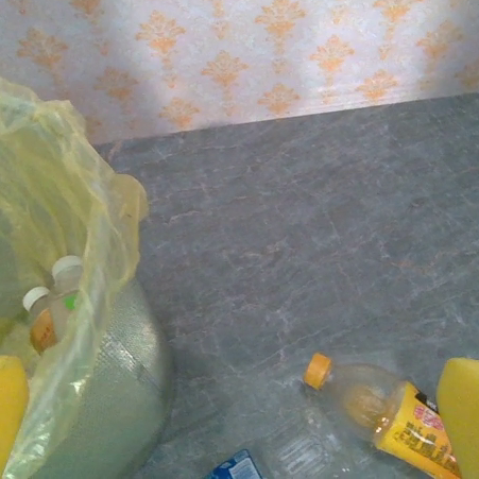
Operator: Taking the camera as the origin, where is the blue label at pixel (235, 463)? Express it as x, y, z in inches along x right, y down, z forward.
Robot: (0.1, 7.9, 13.5)
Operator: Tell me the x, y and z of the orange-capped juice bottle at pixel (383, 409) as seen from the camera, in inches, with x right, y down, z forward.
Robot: (5.1, 6.3, 13.8)
